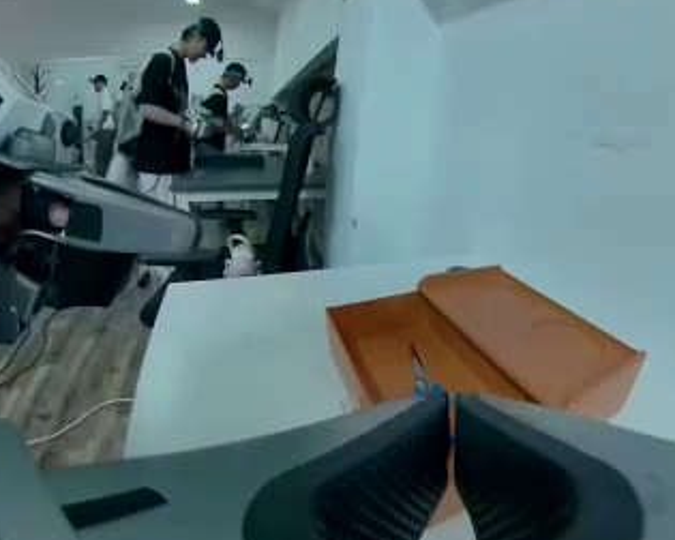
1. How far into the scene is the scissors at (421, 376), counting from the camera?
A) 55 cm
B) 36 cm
B)
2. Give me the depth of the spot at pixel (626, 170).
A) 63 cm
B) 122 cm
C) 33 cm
C)
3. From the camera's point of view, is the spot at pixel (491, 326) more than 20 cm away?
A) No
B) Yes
B)
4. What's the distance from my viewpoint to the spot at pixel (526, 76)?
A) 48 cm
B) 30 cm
A)
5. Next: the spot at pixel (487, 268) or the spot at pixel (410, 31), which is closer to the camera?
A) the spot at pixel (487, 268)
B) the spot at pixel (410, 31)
A)
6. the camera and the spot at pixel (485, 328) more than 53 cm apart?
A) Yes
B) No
B)
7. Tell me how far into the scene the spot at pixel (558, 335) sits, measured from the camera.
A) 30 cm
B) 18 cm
A)
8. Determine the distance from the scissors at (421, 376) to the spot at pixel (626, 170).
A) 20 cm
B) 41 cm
B)
